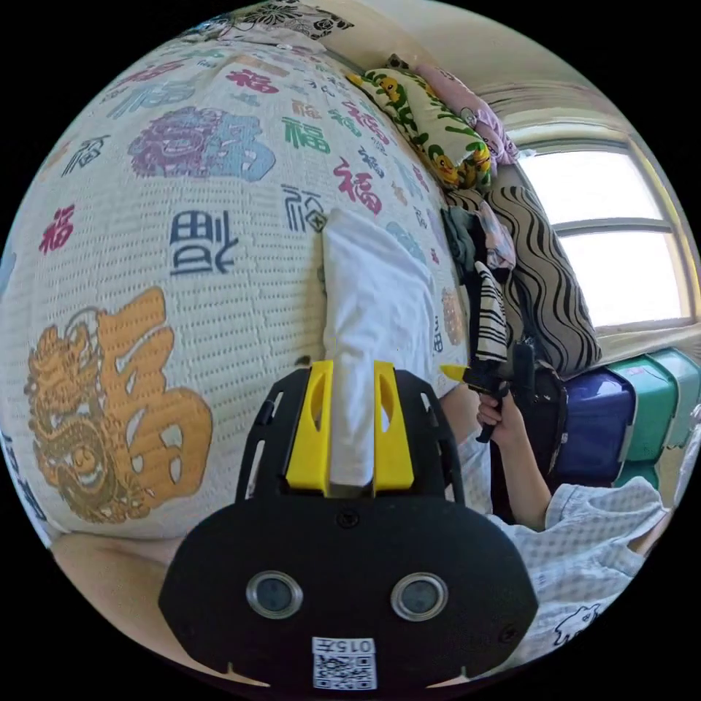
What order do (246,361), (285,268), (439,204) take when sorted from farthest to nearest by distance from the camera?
(439,204), (285,268), (246,361)

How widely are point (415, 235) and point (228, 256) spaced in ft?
1.359

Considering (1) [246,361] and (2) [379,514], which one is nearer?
(2) [379,514]

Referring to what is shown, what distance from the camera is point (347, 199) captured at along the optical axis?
25.9cm

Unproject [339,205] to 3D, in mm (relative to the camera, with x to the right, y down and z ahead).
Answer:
(-20, -217, 248)

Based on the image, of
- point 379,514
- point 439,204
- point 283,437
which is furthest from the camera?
point 439,204

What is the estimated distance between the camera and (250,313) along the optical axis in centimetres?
16.3

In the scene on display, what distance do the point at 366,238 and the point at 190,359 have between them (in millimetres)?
245

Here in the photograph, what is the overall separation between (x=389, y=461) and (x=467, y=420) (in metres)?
0.470

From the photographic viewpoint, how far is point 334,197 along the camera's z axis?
0.241 m

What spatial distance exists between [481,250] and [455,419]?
62.7 centimetres

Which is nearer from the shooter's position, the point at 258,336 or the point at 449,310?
the point at 258,336

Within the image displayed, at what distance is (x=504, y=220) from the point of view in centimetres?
71.9

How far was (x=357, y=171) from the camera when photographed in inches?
11.26

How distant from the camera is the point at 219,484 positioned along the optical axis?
5.04 inches

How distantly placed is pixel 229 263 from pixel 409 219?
16.64 inches

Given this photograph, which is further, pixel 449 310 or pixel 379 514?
pixel 449 310

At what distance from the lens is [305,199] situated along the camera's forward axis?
0.678 ft

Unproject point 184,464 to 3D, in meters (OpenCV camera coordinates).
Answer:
(-0.131, 0.083, 0.112)

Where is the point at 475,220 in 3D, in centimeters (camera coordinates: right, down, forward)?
(49.0, -54.9, 63.1)

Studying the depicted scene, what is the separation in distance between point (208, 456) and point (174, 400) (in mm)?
52

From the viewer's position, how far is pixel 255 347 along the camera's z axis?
0.540 feet

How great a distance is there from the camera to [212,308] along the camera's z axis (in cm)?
14.0
